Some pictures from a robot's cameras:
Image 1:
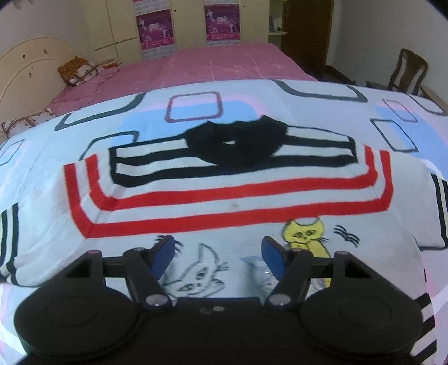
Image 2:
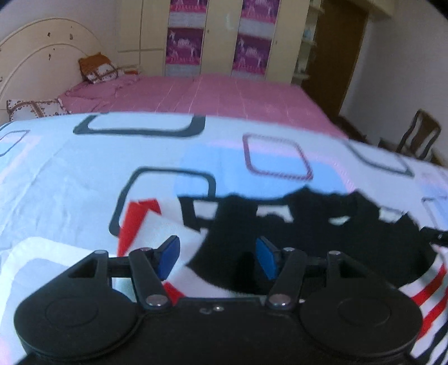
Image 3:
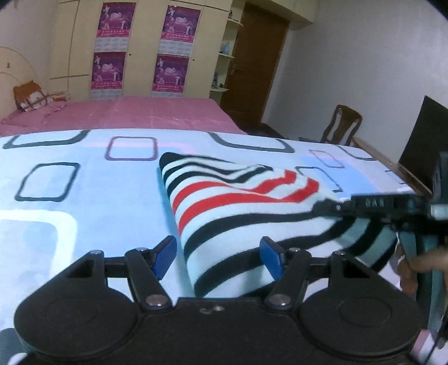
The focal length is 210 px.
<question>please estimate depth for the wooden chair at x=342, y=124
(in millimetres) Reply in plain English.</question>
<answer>Roughly 2067 millimeters.</answer>
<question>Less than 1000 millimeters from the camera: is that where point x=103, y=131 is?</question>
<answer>Yes.</answer>
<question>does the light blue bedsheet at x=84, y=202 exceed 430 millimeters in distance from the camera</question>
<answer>No.</answer>
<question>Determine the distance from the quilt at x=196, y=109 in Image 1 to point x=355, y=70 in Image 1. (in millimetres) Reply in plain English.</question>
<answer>Looks like 3027 millimeters.</answer>
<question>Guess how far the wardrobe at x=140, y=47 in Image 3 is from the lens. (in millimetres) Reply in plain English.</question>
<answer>1822 millimeters or so.</answer>
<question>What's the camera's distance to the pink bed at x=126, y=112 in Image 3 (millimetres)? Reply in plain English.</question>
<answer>Approximately 1268 millimeters.</answer>
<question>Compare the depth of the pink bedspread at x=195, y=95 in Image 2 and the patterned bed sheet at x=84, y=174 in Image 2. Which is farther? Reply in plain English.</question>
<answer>The pink bedspread is the more distant one.</answer>
